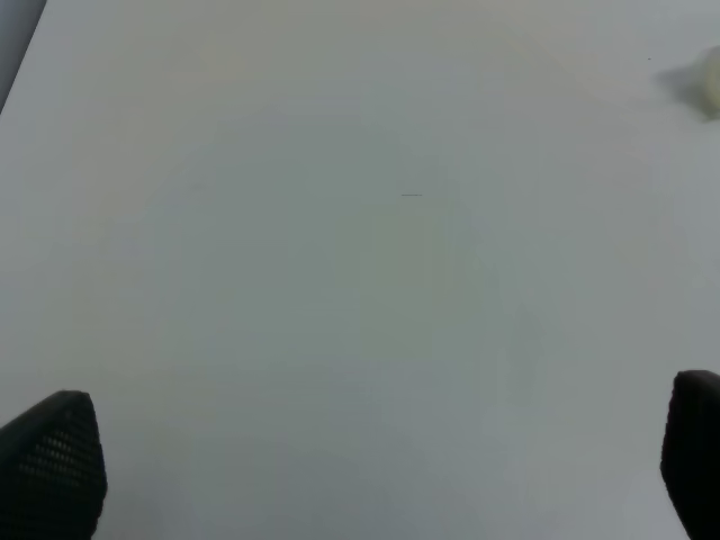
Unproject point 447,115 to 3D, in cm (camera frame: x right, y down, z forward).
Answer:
(6.1, -11.3, 49.8)

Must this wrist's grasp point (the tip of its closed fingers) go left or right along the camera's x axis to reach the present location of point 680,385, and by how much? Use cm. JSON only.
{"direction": "right", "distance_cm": 4.9}

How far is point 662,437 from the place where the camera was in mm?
371

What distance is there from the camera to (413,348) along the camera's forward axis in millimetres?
396

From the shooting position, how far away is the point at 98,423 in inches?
14.49

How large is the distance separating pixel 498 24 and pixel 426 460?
36.4 cm

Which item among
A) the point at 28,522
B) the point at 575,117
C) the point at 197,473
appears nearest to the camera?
the point at 28,522

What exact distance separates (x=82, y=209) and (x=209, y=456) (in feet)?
0.620

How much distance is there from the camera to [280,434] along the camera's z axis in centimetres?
36.7

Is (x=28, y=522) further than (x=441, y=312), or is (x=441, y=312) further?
(x=441, y=312)

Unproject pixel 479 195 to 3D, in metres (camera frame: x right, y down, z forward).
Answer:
(0.078, -0.051, 0.459)

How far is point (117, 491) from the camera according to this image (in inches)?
13.75

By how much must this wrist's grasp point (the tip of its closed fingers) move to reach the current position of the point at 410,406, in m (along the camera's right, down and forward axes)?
(0.022, 0.046, 0.257)

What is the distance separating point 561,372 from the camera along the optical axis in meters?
0.390

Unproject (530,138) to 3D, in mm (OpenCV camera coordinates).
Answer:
(118, -94, 487)

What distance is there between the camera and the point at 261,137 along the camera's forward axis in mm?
482

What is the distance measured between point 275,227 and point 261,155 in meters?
0.063

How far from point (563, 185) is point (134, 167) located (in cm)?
28.9

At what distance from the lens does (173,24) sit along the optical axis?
21.49 inches

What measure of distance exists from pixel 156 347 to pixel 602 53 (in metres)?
0.398

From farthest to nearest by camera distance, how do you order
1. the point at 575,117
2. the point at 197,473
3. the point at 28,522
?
the point at 575,117 > the point at 197,473 > the point at 28,522

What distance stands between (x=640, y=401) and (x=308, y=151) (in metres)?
0.264

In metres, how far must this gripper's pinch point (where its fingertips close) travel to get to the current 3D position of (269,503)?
0.250

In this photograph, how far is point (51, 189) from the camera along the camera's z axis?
453 millimetres

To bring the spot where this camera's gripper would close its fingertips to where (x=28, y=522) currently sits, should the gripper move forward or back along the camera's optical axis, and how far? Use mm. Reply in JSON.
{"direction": "back", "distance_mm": 23}

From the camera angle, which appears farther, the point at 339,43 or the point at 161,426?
the point at 339,43
